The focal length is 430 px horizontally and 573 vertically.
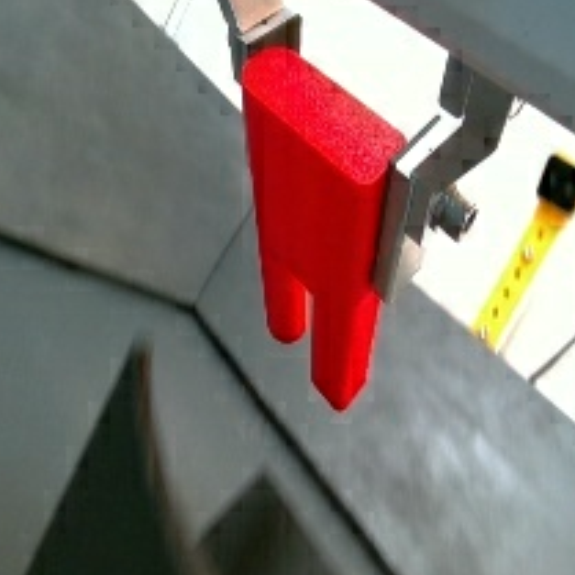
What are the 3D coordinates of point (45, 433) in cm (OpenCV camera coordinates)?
(-10.7, 4.9, 19.2)

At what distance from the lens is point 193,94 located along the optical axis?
462 mm

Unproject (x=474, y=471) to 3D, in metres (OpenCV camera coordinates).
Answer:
(0.146, 0.108, 0.328)

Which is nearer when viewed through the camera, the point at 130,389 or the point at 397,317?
the point at 130,389

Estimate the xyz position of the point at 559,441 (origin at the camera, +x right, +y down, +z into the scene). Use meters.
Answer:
(0.226, 0.096, 0.346)

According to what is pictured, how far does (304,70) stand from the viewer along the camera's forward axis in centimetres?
12.6

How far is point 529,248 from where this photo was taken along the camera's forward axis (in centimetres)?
45.5

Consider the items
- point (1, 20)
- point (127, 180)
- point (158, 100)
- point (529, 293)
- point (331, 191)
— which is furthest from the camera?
point (529, 293)

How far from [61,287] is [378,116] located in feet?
0.864

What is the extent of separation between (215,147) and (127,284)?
0.568 feet

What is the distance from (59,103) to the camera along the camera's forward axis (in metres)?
0.330

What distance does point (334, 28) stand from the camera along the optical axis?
691mm

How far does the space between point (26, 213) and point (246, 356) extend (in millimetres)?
190

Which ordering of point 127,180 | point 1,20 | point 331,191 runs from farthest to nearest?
point 127,180 → point 1,20 → point 331,191

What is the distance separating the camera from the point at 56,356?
0.785ft

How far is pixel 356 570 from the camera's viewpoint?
0.904 feet

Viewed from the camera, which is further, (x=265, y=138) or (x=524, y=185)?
(x=524, y=185)

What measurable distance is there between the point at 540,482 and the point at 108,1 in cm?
46.8

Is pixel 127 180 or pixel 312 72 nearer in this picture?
pixel 312 72

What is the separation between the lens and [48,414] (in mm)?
203

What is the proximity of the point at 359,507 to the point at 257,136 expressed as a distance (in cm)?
24.5

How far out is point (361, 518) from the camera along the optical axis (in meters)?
0.305

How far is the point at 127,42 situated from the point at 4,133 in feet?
0.468
